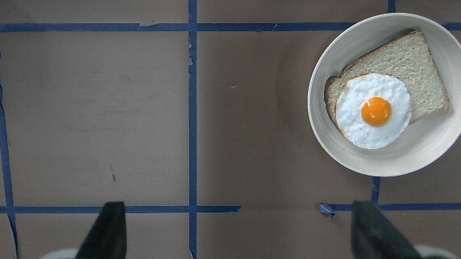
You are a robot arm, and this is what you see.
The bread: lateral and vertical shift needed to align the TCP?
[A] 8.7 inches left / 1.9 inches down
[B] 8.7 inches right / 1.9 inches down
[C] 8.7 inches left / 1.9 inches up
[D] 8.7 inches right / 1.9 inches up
D

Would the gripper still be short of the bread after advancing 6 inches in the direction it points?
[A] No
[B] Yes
B

